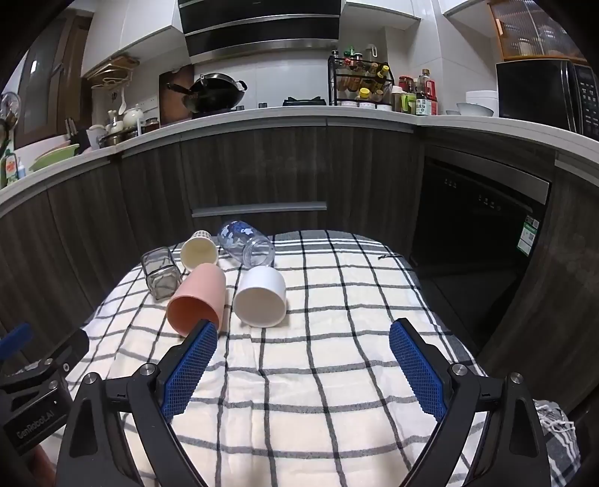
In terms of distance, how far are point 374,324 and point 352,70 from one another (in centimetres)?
124.5

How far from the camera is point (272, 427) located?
173 millimetres

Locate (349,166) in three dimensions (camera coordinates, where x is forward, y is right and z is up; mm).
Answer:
(830, 182, 353)

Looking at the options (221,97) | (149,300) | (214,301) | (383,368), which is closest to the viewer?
(383,368)

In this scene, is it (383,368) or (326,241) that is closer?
(383,368)

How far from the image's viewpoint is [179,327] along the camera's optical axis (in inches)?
10.29

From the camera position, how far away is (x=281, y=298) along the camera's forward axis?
27.3 centimetres

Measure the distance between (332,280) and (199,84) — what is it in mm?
1002

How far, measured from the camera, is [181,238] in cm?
96.9

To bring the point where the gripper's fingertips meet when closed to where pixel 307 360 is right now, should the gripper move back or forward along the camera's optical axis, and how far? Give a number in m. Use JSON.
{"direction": "forward", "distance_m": 0.118}

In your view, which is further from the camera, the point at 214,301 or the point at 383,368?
the point at 214,301

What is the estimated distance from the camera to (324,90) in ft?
3.627

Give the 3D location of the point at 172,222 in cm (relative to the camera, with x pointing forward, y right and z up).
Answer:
(92.7, -59.7, 16.2)

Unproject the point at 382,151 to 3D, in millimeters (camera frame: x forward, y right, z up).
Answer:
(797, 311, 413)

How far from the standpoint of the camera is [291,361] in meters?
0.247

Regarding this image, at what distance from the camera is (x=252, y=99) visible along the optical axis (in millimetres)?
1125

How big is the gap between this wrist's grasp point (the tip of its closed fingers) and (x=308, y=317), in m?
0.187

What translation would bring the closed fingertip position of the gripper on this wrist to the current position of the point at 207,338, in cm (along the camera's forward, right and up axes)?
(-3.4, -4.5, -0.1)

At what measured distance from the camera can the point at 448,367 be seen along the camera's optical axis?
0.066m

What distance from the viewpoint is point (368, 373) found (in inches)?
8.84

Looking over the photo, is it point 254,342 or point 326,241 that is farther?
point 326,241

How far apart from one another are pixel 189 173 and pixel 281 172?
0.388 meters

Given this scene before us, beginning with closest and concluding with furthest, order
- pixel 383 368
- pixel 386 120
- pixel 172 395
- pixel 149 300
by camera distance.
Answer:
pixel 172 395 < pixel 383 368 < pixel 149 300 < pixel 386 120

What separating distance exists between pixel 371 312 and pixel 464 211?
528 mm

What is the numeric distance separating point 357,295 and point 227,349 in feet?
0.668

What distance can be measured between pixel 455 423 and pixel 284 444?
0.589 ft

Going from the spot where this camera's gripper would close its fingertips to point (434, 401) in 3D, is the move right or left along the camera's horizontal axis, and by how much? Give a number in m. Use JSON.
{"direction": "right", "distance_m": 0.045}
